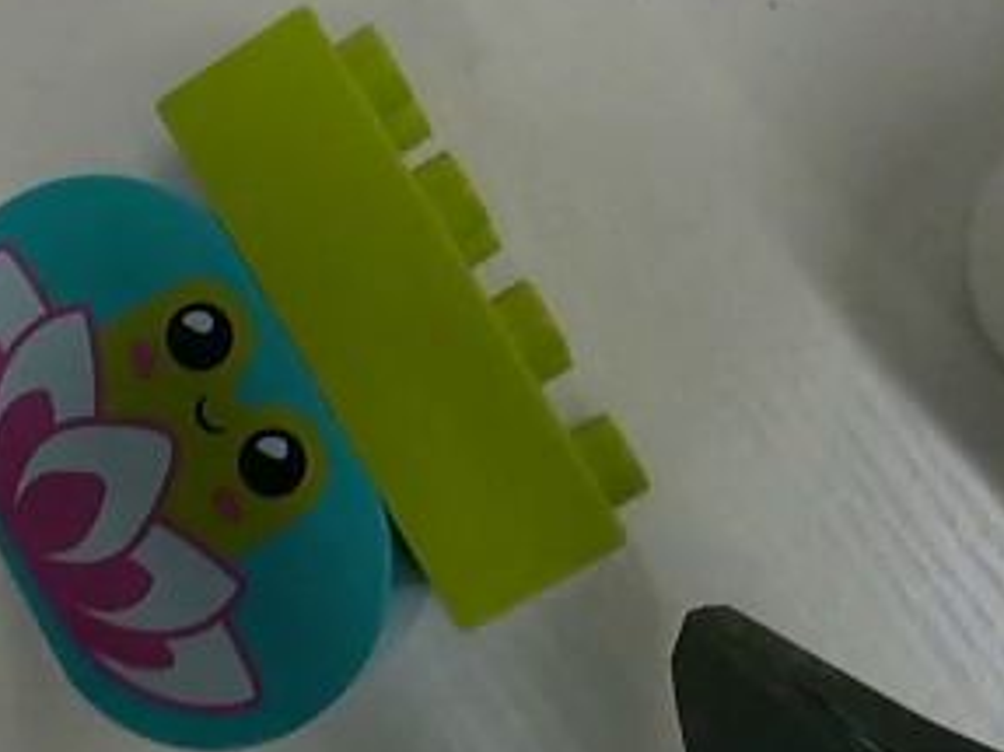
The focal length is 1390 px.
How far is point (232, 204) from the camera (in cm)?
13.9
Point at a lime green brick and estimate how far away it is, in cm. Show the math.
Location: (362, 246)
Opposite edges: (252, 40), (566, 578)
Apparent size = √((566 - 252)² + (578 - 40)²) = 623 px
Real size ≈ 6.2 cm
Distance = focal length × real size / apparent size = 1390 × 6.2 / 623 = 13.8 cm
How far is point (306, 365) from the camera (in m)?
0.137
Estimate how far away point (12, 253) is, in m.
0.144
